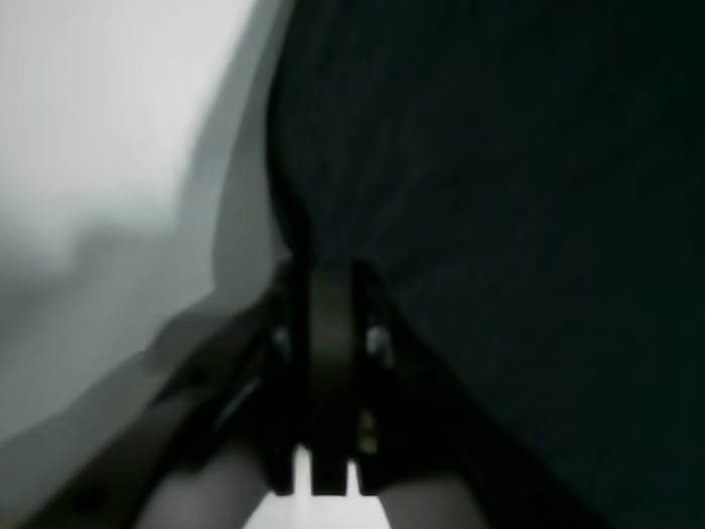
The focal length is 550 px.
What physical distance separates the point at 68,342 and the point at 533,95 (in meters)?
0.149

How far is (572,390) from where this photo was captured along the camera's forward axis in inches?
6.38

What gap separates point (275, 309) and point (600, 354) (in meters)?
0.112

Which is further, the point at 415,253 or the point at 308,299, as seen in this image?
the point at 415,253

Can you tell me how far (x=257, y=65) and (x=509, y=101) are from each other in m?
0.074

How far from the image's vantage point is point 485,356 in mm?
156

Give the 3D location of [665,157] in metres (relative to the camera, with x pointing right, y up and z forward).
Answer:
(0.099, 0.034, 0.183)

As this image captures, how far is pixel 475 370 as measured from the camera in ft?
0.510

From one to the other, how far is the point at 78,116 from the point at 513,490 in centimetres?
12.8

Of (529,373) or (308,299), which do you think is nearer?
(308,299)

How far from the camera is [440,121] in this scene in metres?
0.160

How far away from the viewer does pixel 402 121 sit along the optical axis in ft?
0.512

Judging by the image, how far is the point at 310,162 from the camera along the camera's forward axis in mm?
145

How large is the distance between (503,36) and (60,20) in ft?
0.390

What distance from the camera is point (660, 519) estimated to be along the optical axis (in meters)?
0.166

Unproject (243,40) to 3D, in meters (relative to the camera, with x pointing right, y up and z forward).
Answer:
(-0.029, 0.058, 0.144)

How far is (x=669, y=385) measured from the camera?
0.558 feet

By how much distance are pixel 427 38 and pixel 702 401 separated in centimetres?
13.9

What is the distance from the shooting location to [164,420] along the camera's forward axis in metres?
0.070

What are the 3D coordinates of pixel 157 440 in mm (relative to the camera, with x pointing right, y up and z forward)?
(-25, -22, 66)
